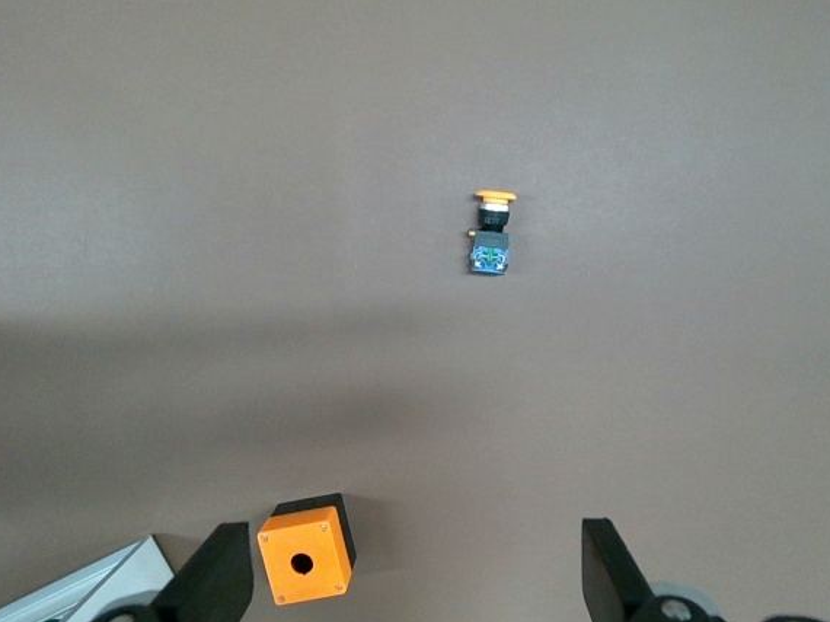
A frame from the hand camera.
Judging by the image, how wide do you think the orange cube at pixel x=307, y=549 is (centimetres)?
8.5 cm

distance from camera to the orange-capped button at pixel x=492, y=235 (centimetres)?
52.8 cm

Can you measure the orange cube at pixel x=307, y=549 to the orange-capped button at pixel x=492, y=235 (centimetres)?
34.8 cm

